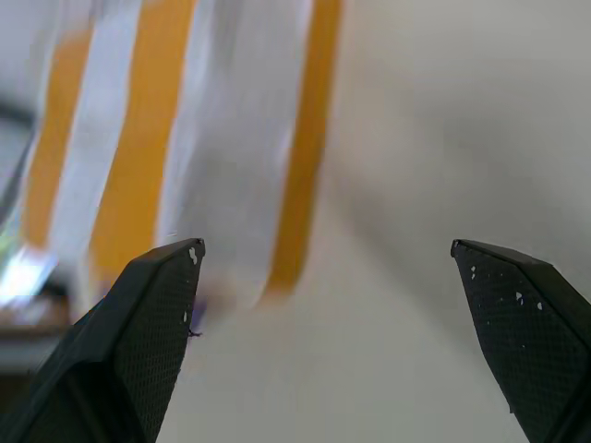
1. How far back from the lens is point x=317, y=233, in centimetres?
That's 20.4 cm.
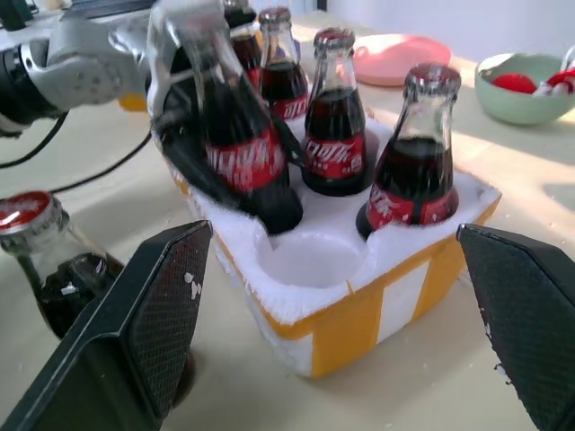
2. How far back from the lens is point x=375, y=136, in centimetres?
That's 29.5 cm.
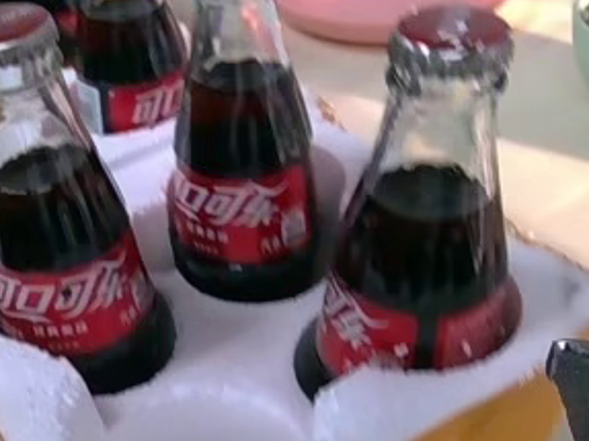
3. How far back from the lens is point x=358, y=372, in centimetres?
That's 22.5 cm.
